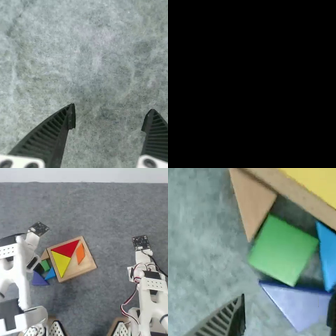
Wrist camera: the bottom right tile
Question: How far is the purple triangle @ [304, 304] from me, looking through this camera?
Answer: 0.159 metres

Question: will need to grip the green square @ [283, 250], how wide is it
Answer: 0.036 metres

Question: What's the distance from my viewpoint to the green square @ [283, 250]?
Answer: 0.144 metres

